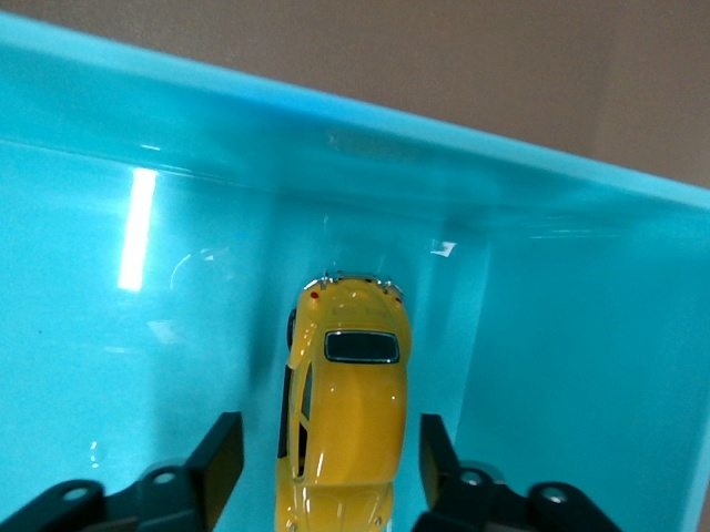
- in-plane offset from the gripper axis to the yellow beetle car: 7 mm to the right / 42 mm up
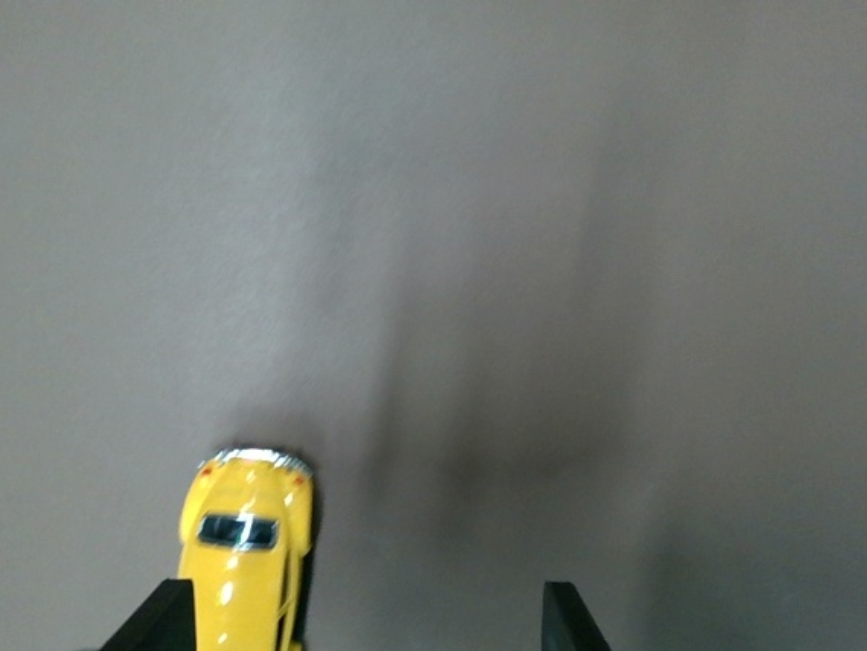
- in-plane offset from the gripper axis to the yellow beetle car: 45 mm to the left / 9 mm up
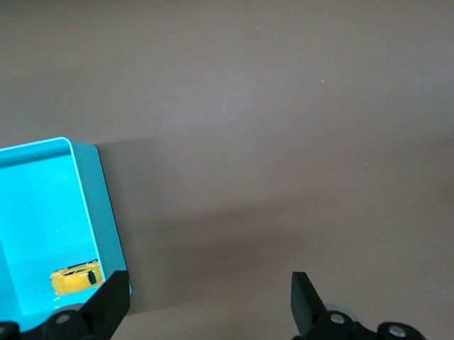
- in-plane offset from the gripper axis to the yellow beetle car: 272 mm to the left / 159 mm down
